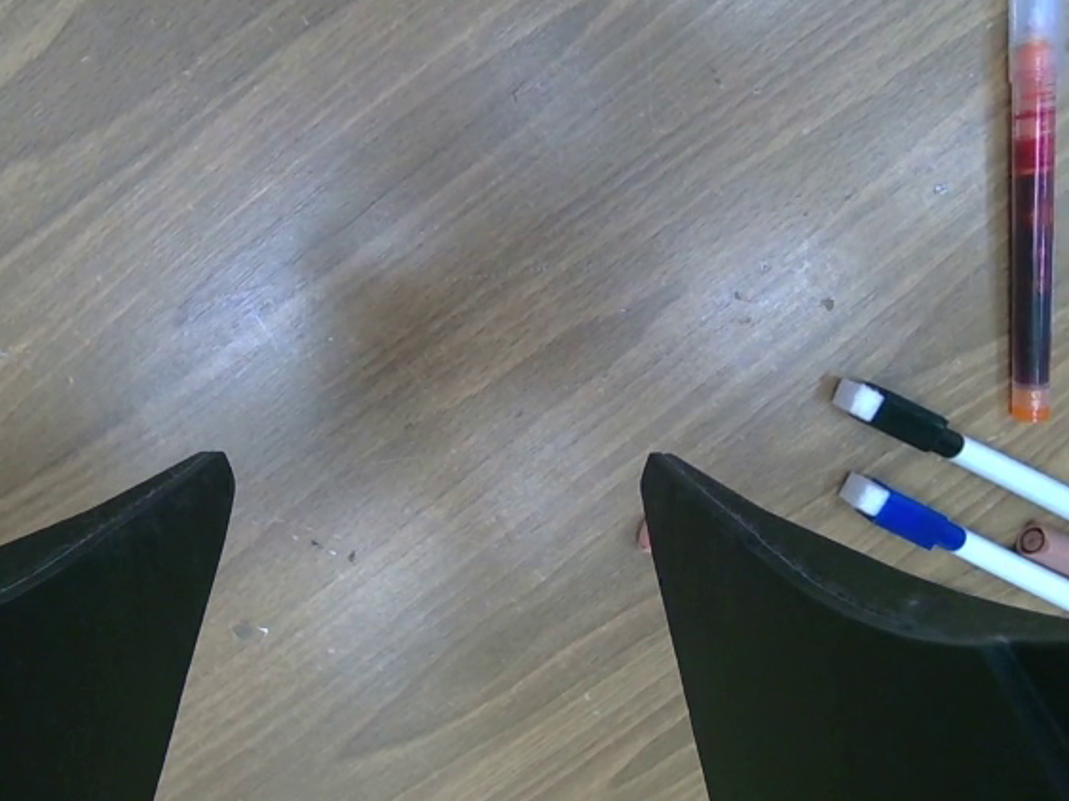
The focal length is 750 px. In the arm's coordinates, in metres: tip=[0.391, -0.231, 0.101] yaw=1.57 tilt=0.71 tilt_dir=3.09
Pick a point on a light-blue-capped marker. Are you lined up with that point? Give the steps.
Light-blue-capped marker: at (889, 509)
Going straight down, the gripper lands at: (436, 394)
Error right in the image ≈ 0.139 m
Error up in the image ≈ -0.036 m
Image right, in the arm's axes = (cos(yaw), sin(yaw)) = (cos(1.57), sin(1.57)) = (0.001, 1.000)
Image up, in the arm's axes = (-sin(yaw), cos(yaw)) = (-1.000, 0.001)
Move = error right × image right + error up × image up = 0.139 × (0.001, 1.000) + (-0.036) × (-1.000, 0.001) = (0.036, 0.139) m
Target = tip + move = (0.391, -0.231) + (0.036, 0.139) = (0.427, -0.092) m
Length of the move = √(0.036² + 0.139²) = 0.144 m
Lined up (within 0.02 m)? 0.144 ≥ 0.02, so no
